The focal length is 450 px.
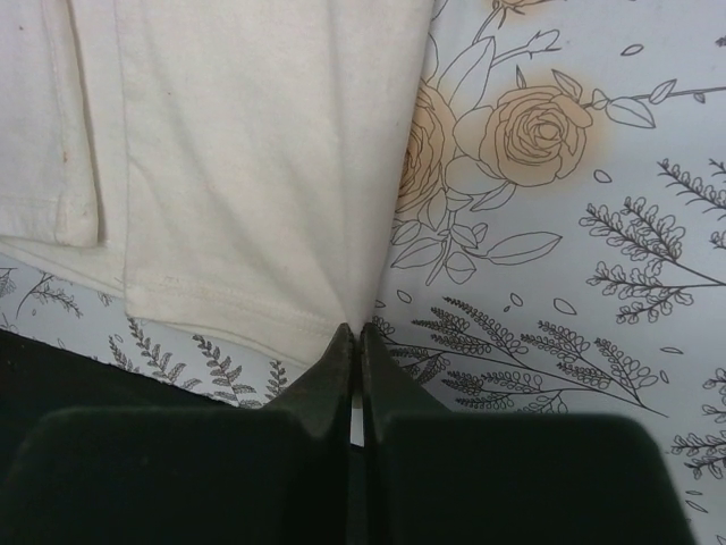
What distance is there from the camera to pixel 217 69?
14.4cm

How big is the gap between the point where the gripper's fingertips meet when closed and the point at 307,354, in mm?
24

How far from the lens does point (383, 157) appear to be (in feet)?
0.424

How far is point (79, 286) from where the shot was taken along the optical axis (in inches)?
8.01

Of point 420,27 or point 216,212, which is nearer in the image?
point 420,27

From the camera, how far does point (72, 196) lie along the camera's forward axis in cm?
18.8

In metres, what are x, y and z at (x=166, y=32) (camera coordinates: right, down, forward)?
(-0.065, -0.081, 0.146)

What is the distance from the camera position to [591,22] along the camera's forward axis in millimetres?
107

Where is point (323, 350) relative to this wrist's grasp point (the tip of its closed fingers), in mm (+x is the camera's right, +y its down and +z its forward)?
(-13, 7, 10)

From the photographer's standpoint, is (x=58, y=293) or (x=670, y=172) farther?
(x=58, y=293)

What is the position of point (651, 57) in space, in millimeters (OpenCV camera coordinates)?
(68, -52, 104)

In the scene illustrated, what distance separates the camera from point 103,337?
20.6cm

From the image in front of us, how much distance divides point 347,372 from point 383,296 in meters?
0.050

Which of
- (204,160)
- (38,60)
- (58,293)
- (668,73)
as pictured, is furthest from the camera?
(58,293)

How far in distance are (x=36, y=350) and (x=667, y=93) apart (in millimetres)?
284

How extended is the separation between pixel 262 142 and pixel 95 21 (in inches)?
3.22

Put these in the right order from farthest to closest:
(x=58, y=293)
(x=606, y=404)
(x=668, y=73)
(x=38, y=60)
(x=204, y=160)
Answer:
(x=58, y=293) → (x=38, y=60) → (x=204, y=160) → (x=606, y=404) → (x=668, y=73)

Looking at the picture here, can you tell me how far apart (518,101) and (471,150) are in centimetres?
1.7

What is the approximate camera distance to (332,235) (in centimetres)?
14.5

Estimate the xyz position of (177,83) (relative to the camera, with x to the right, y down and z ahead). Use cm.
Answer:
(-6.3, -6.5, 14.9)

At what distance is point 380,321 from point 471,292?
0.106 feet

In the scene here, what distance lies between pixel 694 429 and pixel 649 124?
8.4cm

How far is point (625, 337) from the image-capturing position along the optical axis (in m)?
0.123

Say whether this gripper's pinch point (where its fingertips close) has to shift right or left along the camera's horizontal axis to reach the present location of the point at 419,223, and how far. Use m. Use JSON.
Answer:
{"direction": "right", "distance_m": 0.018}

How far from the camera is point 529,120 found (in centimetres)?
11.8

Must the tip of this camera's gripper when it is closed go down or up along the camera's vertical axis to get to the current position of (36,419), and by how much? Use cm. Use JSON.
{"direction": "down", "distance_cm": 6.0}
